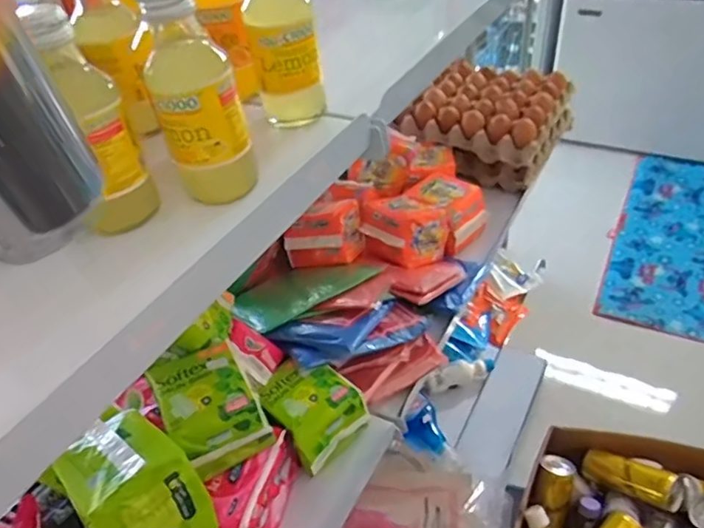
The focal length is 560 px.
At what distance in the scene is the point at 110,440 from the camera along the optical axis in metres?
0.47

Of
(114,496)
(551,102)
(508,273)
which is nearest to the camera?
(114,496)

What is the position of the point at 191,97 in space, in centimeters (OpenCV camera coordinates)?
(-9.1, -9.4, 32.6)

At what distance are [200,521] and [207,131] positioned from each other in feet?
1.16

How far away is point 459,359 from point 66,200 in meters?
1.07

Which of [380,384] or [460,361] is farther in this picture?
[460,361]

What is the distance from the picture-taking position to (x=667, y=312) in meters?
1.91

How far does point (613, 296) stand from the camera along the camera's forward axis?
1981 mm

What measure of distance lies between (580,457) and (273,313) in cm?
54.6

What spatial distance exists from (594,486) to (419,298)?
42.9cm

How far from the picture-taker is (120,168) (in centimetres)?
33.4

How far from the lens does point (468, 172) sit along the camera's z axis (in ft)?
3.53

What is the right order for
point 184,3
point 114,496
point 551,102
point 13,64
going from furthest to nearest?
point 551,102 > point 114,496 > point 184,3 > point 13,64

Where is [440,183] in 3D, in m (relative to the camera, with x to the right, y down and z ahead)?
(0.147, -0.133, 0.945)

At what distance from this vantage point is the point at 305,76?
0.42m

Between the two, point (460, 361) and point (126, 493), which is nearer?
point (126, 493)

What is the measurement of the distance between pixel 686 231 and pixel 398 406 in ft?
6.48

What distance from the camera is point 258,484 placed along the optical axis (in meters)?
0.56

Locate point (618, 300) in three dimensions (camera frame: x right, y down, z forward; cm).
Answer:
(92.6, 12.9, 196.1)

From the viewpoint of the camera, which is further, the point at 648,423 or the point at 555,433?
the point at 648,423

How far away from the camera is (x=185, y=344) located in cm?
59.7

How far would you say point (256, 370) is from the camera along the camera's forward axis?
2.139 feet

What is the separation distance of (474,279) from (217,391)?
0.43 metres
